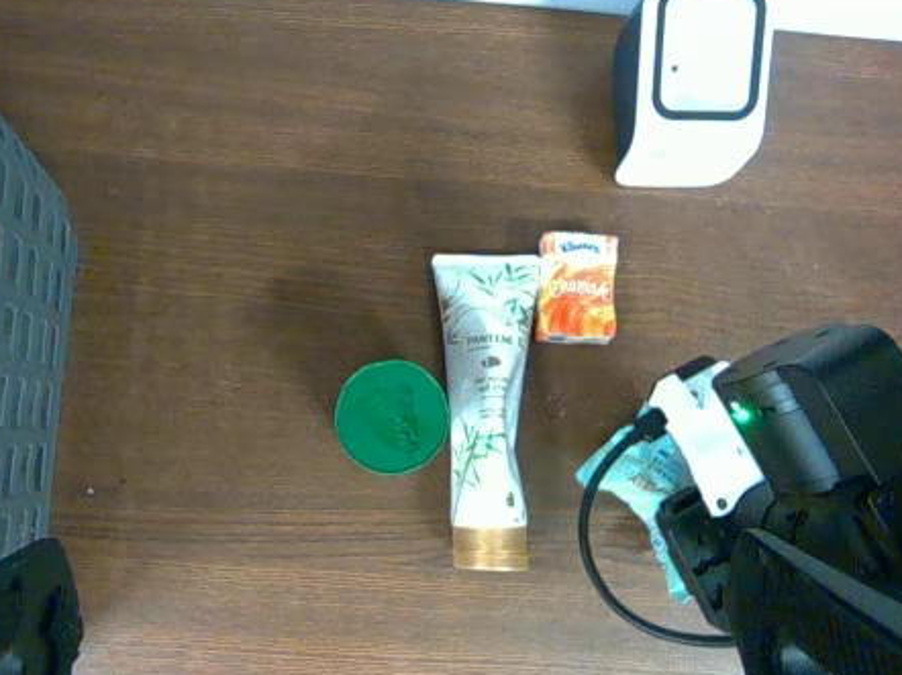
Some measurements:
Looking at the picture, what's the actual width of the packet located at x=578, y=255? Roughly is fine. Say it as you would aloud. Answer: Five centimetres
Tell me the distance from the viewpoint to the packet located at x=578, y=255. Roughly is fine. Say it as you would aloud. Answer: Forty-six centimetres
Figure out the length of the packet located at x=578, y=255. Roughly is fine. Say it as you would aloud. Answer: Eight centimetres
